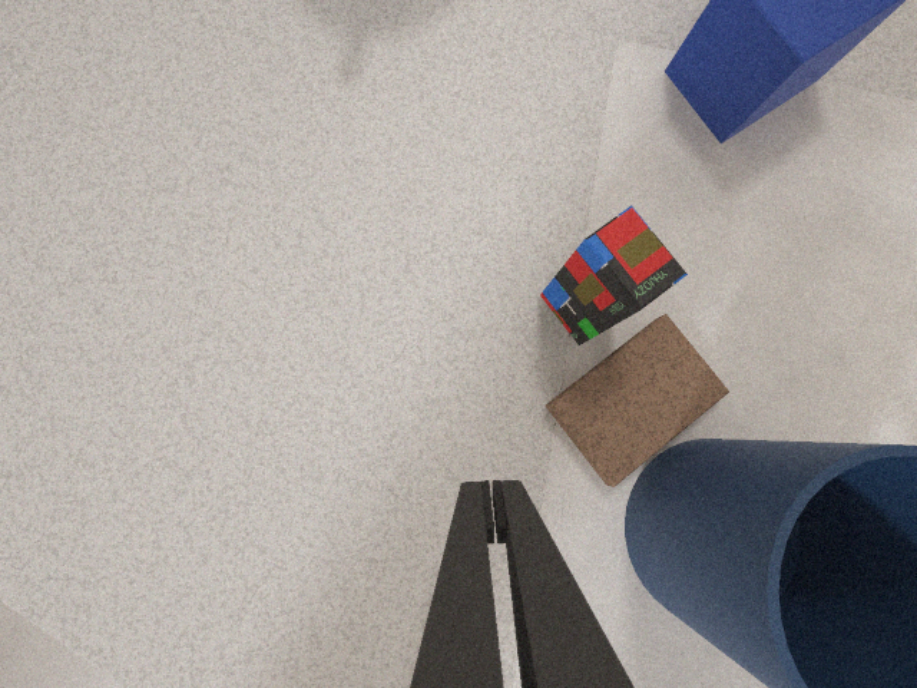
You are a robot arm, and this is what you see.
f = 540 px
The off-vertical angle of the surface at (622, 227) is 90 degrees.
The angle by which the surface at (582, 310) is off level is 90 degrees.
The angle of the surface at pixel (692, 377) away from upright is 90 degrees.
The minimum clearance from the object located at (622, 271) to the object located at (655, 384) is 1.1 cm.
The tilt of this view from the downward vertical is 9 degrees.
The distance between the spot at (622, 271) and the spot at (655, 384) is 7.8 cm.
